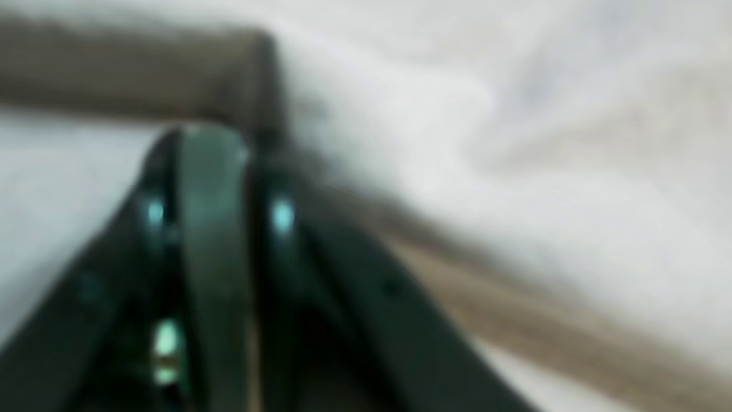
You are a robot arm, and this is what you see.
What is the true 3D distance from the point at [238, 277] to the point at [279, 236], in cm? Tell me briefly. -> The point at [238, 277] and the point at [279, 236] sit about 0.8 cm from each other.
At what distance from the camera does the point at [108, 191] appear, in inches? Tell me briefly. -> The z-distance from the camera to the point at [108, 191] is 4.6 in.
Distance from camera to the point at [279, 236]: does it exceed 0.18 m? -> no
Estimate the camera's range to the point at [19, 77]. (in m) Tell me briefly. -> The point at [19, 77] is at a depth of 0.115 m.
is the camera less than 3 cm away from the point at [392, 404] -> no
